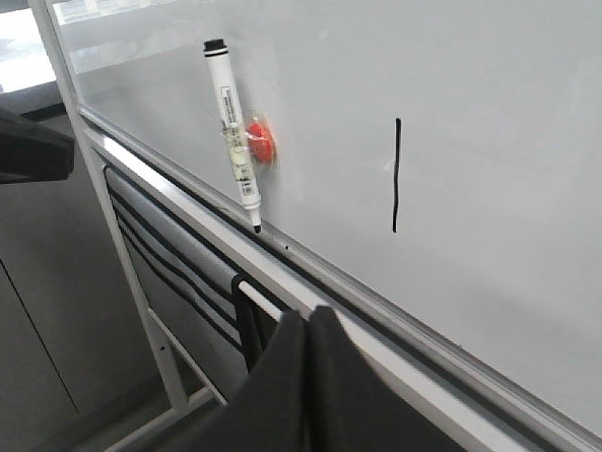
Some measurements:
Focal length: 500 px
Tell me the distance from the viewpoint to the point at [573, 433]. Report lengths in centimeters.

I'd estimate 23.5 centimeters.

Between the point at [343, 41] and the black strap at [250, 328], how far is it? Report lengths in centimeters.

They're about 38.1 centimeters apart.

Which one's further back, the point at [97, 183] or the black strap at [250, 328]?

The point at [97, 183], I'd say.

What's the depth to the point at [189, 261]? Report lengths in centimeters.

It's about 61.3 centimeters away.

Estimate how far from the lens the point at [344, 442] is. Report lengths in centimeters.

6.5 centimeters from the camera.

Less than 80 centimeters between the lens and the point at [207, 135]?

Yes.

